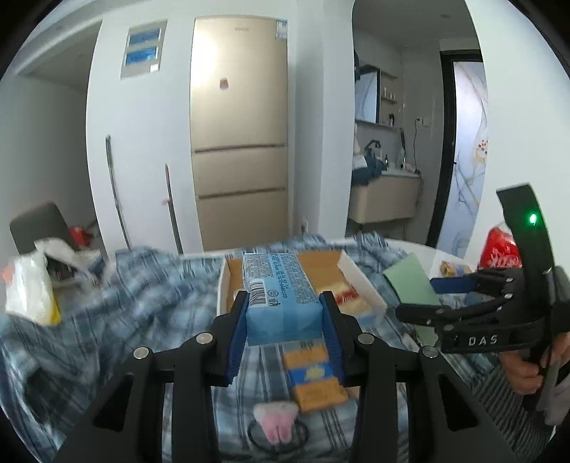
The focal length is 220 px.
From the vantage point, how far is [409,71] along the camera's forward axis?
1.503 metres

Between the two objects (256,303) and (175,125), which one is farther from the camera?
(175,125)

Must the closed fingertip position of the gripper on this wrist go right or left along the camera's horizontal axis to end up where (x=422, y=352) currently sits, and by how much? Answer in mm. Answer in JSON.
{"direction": "right", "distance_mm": 52}

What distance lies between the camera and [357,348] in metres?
0.074

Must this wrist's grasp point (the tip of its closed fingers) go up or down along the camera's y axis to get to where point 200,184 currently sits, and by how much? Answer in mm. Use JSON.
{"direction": "up", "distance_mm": 329}

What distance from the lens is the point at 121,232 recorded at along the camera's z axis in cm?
141.1

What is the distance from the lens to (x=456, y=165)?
56.10 inches

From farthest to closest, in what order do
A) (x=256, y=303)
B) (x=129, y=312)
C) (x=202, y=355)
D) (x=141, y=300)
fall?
1. (x=141, y=300)
2. (x=129, y=312)
3. (x=256, y=303)
4. (x=202, y=355)

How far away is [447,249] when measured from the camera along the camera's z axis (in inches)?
66.33

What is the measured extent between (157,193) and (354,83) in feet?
5.280

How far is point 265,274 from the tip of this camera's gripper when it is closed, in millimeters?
20

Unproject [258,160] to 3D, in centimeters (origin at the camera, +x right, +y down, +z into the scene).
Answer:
(-14.3, -42.5, 111.4)

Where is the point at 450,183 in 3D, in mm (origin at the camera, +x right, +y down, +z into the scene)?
(1511, -518, 1531)

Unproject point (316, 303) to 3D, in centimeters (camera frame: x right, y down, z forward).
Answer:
(1.6, 3.3, 11.1)

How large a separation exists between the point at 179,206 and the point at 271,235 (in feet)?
2.589

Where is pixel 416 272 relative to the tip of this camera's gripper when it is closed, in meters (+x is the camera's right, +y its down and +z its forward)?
(0.145, 0.001, 0.078)

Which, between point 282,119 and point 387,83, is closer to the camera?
point 282,119

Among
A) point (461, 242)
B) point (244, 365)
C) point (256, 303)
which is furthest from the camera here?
point (461, 242)

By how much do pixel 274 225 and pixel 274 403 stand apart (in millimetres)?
1153

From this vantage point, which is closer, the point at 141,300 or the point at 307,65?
the point at 141,300

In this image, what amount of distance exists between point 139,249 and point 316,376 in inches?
17.39

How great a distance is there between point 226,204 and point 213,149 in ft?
1.027

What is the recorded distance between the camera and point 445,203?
1.625 metres

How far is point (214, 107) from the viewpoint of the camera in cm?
91.6

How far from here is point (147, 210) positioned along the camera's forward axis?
56.87 inches

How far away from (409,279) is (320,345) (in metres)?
0.141

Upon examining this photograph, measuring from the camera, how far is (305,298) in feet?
0.378
